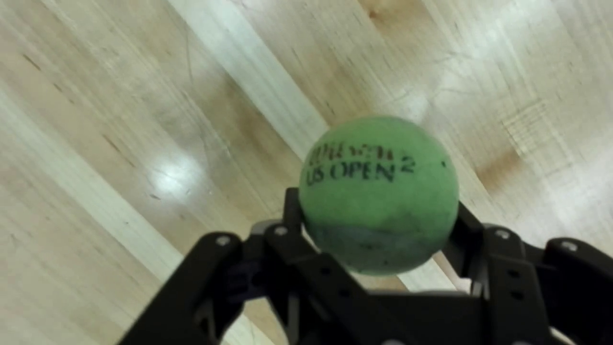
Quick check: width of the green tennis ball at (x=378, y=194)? Close to 5.9 cm.
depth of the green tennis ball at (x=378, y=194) About 11.9 cm from the camera.
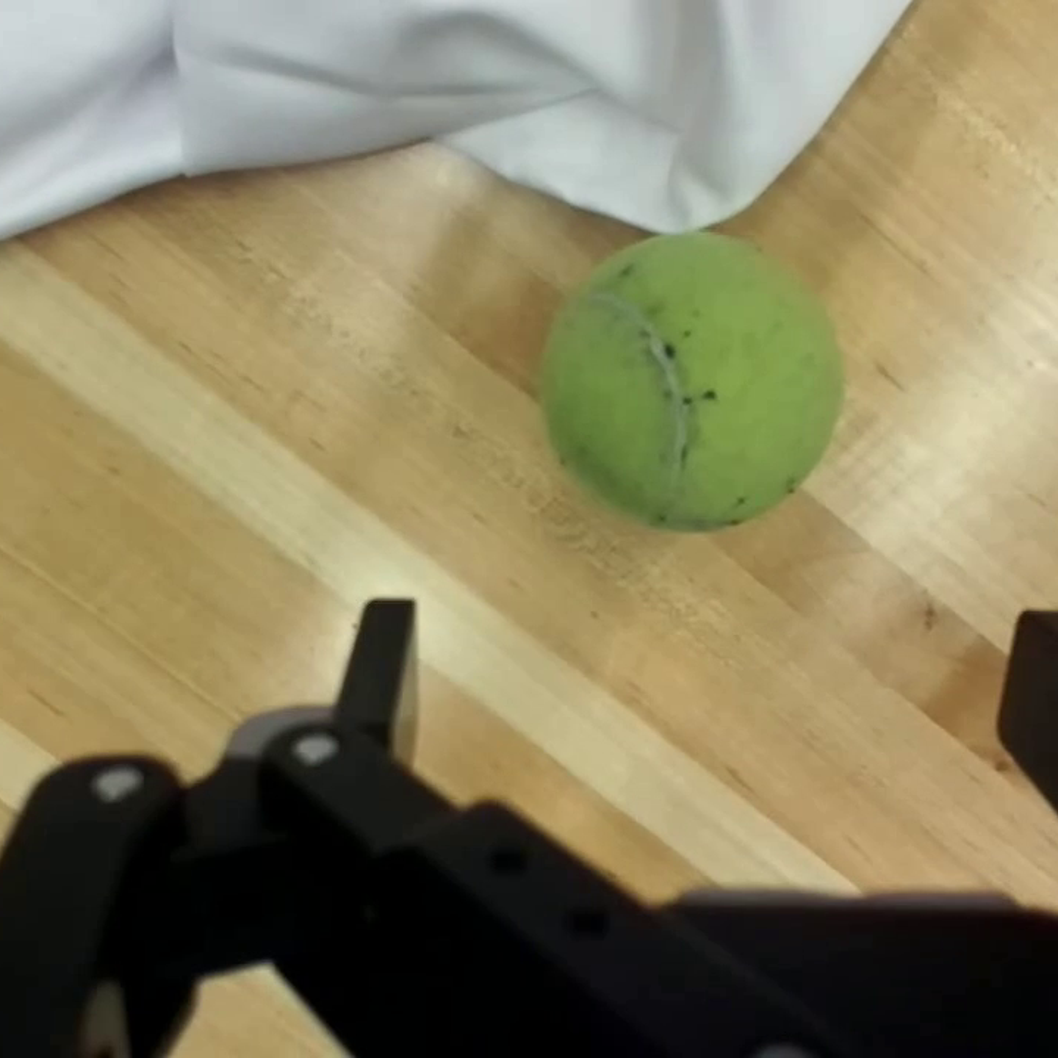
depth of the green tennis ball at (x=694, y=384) About 20.2 cm from the camera.
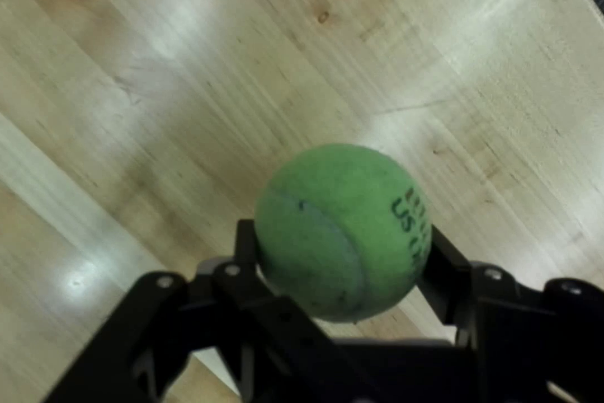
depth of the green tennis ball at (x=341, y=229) About 12.1 cm from the camera.
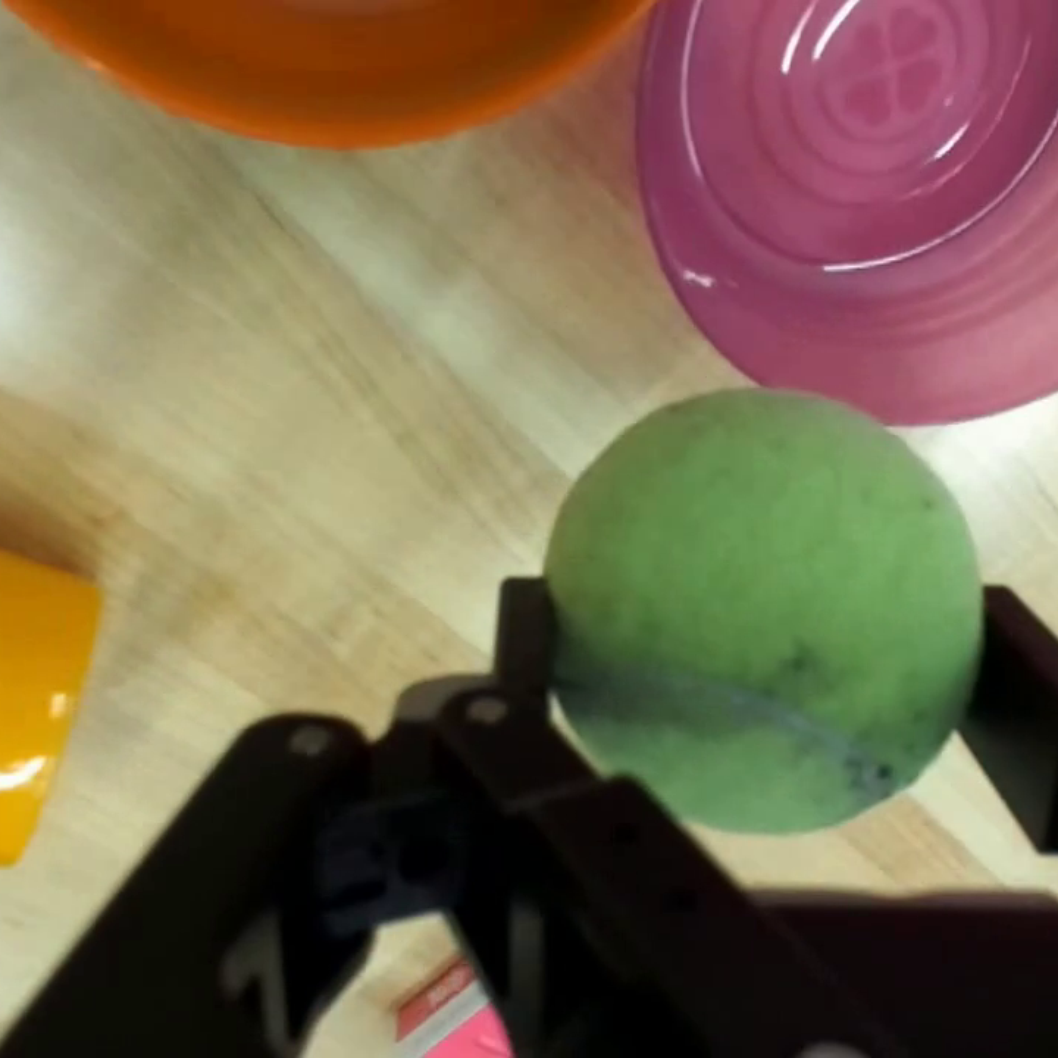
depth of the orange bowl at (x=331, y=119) About 15.7 cm from the camera.
